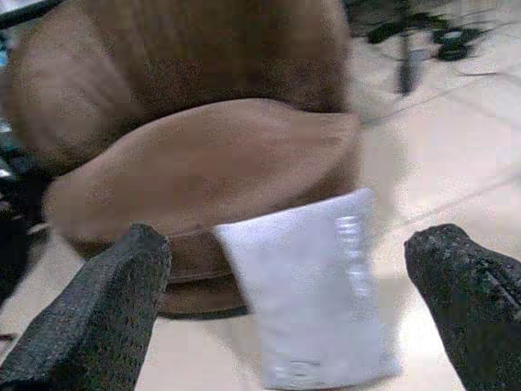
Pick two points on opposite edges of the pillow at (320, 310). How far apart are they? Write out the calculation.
Physical size ≈ 36.3 cm
Edge pixels: (293, 208), (341, 387)
Apparent size = √((341 − 293)² + (387 − 208)²) = 185 px
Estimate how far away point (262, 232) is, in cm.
67.5
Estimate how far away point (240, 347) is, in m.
0.890
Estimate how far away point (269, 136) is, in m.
0.828
